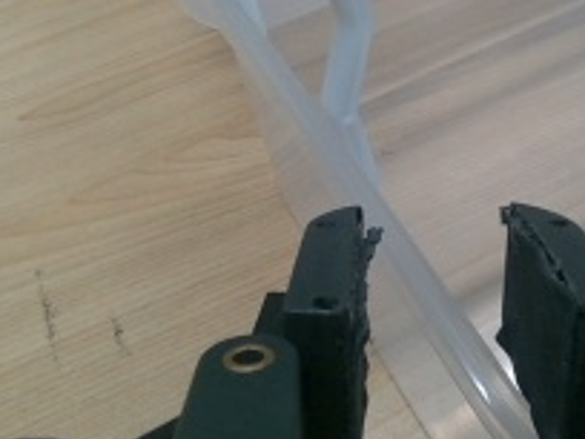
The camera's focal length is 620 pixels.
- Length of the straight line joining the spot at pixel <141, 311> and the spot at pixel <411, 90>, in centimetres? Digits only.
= 13.9
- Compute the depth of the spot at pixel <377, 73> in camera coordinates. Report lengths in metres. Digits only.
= 0.268
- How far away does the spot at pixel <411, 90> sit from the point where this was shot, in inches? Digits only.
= 10.2
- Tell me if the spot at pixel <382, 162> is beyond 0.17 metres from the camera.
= Yes.
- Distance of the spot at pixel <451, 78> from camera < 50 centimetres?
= Yes.
